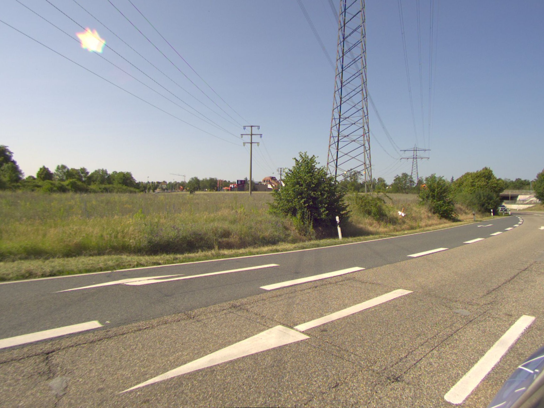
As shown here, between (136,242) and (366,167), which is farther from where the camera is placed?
(366,167)

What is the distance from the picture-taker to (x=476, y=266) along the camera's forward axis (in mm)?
8509

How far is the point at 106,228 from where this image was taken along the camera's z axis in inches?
408

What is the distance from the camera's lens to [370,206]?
24.2 m

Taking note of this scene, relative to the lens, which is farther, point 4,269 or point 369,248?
point 369,248

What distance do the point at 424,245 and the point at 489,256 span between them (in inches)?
113

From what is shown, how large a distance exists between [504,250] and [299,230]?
318 inches

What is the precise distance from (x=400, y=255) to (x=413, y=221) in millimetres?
17922

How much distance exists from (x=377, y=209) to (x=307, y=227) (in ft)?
31.4

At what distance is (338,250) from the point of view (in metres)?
11.5

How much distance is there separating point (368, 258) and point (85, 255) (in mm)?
7702

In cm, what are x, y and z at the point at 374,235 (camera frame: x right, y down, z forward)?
(506, 148, 1696)

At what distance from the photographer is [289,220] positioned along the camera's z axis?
16.7 metres

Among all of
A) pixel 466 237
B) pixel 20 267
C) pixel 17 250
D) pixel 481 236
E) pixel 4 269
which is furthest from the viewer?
pixel 481 236

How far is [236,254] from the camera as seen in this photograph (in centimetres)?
993

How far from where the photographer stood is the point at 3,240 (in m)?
9.28

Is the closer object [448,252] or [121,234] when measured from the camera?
[121,234]

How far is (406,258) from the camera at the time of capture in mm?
9670

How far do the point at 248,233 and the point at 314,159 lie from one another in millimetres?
6846

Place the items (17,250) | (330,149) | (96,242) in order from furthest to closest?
(330,149) > (96,242) > (17,250)

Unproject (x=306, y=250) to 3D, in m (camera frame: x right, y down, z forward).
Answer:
(1.15, 1.50, 11.32)

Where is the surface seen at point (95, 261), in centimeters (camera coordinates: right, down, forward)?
(-434, 137, 814)

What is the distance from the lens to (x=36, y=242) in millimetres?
8686
